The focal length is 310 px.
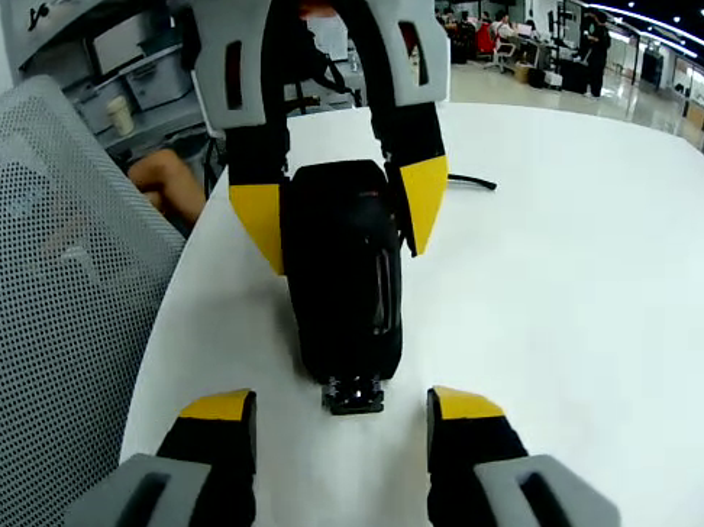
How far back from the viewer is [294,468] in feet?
0.371

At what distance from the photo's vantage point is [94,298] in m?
0.153

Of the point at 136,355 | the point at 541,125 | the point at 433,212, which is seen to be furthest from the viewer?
the point at 541,125

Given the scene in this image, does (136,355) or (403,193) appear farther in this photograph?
(136,355)

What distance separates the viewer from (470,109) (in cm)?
40.3

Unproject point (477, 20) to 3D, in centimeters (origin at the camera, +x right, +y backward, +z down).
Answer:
(208.9, -349.8, -390.4)

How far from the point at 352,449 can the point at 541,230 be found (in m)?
0.202

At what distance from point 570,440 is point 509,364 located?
0.186 feet

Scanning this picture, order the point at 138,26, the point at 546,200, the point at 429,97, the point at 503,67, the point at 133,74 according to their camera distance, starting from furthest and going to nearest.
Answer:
the point at 503,67 → the point at 138,26 → the point at 133,74 → the point at 546,200 → the point at 429,97

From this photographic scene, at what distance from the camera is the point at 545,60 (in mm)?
3014

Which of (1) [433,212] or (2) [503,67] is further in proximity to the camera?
(2) [503,67]

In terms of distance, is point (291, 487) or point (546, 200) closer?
point (291, 487)

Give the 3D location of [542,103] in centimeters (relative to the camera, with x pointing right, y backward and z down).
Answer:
(216.2, -260.1, -175.8)

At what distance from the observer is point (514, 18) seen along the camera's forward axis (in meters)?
3.351

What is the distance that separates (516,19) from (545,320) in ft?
19.238

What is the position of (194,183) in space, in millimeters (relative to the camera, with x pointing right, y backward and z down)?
(-461, -793, -232)

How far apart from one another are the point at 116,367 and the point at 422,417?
192 millimetres

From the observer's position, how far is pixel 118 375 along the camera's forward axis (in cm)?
15.1

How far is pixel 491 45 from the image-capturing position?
3.390 m

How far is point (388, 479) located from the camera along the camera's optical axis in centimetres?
10.8

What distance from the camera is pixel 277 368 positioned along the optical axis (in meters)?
0.151

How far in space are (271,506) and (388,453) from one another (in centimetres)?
5.8

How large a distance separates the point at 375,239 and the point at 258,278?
11.6cm
